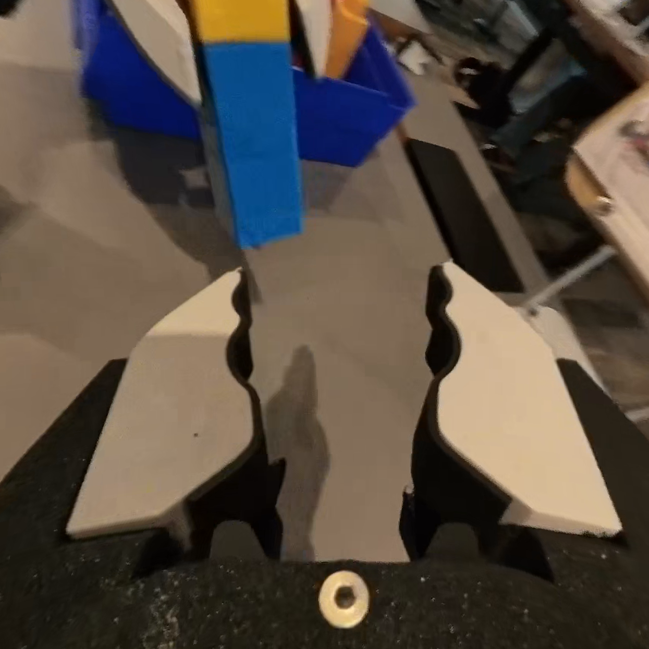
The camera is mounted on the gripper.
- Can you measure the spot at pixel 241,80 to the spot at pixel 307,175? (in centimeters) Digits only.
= 32
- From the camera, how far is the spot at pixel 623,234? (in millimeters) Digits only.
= 328
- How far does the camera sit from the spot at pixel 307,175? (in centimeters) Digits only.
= 45
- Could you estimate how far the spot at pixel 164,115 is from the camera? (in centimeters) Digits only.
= 37
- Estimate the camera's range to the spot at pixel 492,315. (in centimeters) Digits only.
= 10
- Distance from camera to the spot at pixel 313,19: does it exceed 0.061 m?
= Yes.
